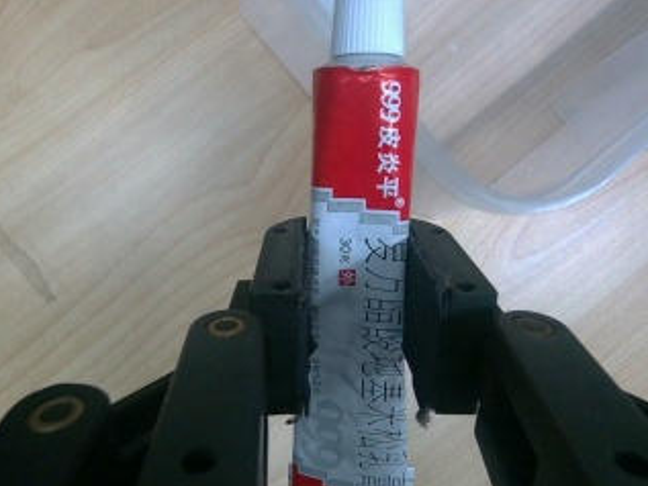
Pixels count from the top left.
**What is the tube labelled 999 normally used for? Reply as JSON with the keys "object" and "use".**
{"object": "tube labelled 999", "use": "holding and dispensing a medicated skin cream"}

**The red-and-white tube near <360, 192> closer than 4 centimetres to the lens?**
nope

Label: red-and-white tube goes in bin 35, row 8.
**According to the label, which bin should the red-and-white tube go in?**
Bin 35

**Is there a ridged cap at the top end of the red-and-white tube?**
Yes, there is.

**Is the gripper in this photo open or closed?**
The gripper is closed around the red-and-white tube.

